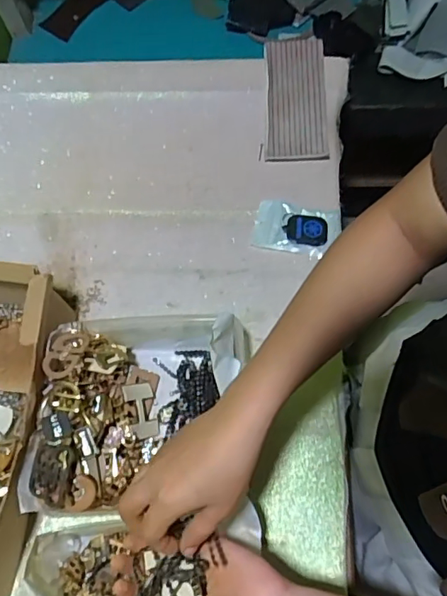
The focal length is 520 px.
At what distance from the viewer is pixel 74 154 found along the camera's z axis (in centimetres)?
69.8

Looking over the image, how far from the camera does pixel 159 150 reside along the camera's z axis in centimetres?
69.6

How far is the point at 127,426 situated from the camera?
21.05 inches

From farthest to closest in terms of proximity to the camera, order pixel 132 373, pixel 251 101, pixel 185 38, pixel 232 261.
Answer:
pixel 185 38
pixel 251 101
pixel 232 261
pixel 132 373

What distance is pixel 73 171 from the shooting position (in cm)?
68.9

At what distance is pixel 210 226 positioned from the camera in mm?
650

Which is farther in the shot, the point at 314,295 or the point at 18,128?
the point at 18,128

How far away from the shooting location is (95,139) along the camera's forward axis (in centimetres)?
70.9

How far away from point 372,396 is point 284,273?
0.190 m

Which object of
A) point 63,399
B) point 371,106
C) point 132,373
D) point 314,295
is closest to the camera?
point 314,295

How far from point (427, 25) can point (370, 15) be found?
0.121m

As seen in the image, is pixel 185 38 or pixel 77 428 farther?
pixel 185 38

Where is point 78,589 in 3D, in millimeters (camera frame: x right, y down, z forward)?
(-134, 269, 467)

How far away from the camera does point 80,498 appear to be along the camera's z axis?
47.6 centimetres

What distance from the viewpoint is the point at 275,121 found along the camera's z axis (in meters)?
0.681

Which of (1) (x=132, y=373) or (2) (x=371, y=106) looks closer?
(1) (x=132, y=373)

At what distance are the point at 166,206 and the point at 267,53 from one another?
23.9cm

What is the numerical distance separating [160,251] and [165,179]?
0.102 meters

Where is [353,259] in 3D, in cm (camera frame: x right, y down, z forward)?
(9.7, -2.8, 38.8)

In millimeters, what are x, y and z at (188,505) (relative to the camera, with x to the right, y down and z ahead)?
(-24, 143, 352)

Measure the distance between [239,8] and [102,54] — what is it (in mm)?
283

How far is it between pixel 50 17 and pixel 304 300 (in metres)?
0.848

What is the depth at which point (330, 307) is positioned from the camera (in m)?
0.379
